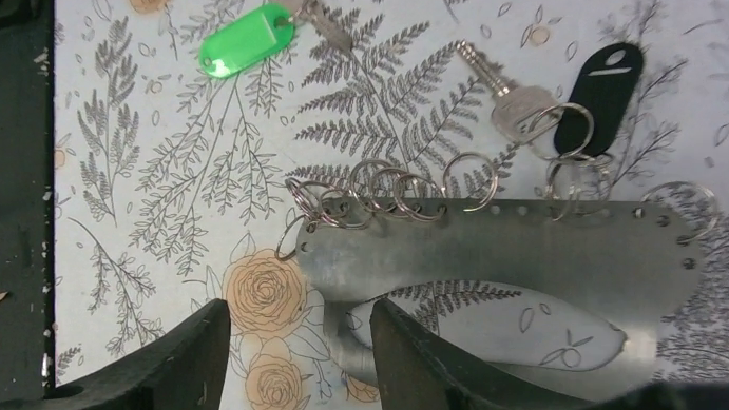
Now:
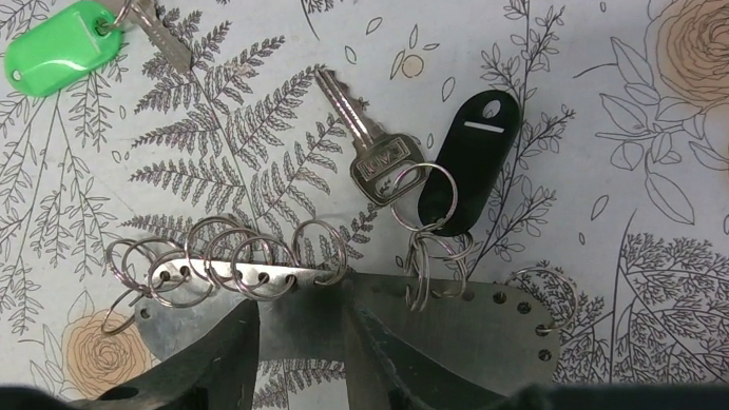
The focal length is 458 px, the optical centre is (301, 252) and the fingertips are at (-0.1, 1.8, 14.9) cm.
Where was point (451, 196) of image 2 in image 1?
[586, 126]
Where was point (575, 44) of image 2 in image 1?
[681, 9]
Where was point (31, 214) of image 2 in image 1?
[205, 171]
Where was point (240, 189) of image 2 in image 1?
[392, 140]
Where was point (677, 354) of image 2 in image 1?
out of view
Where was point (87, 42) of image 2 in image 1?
[266, 35]
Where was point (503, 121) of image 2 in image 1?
[629, 63]
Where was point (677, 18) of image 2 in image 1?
out of view
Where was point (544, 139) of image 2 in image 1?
[663, 83]
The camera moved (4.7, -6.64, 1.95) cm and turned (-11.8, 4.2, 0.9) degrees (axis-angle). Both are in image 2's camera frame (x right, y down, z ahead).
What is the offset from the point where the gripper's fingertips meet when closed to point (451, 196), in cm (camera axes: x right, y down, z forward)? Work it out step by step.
In image 1: (586, 126)
Lens distortion: small
Without the rotation = (586, 126) rotated by (11.8, -4.2, -0.9) degrees = (559, 20)
Parallax in y = 20 - 196 = -176 px
Pixels from centre = 20 - 252 = -232 px
Depth = (focal length * move down - pixels from centre * move ahead) / parallax = (458 * (-6.64) - (-232) * 1.95) / (-176) = (-3041.12 - (-452.4)) / (-176) = -2588.72 / (-176) = 14.7 cm
Right of the camera = (x - centre x) * depth / focal length = (451 - 301) * 14.7 / 458 = 4.8 cm
Down from the camera = (y - centre y) * depth / focal length = (196 - 252) * 14.7 / 458 = -1.8 cm
Offset = (right, down, depth) - fingertips = (4.8, -1.8, 14.7) - (-0.1, 1.8, 14.9) = (4.9, -3.6, -0.2) cm
Between the fingers? no
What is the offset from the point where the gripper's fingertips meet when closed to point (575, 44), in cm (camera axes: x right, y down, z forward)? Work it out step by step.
In image 1: (681, 9)
Lens distortion: small
Without the rotation = (681, 9) rotated by (11.8, -4.2, -0.9) degrees = (671, -115)
Parallax in y = -115 - 44 = -159 px
Pixels from centre = -115 - 252 = -367 px
Depth = (focal length * move down - pixels from centre * move ahead) / parallax = (458 * (-6.64) - (-367) * 1.95) / (-159) = (-3041.12 - (-715.65)) / (-159) = -2325.47 / (-159) = 14.6 cm
Right of the camera = (x - centre x) * depth / focal length = (575 - 301) * 14.6 / 458 = 8.7 cm
Down from the camera = (y - centre y) * depth / focal length = (44 - 252) * 14.6 / 458 = -6.6 cm
Offset = (right, down, depth) - fingertips = (8.7, -6.6, 14.6) - (-0.1, 1.8, 14.9) = (8.8, -8.4, -0.3) cm
Between the fingers? no
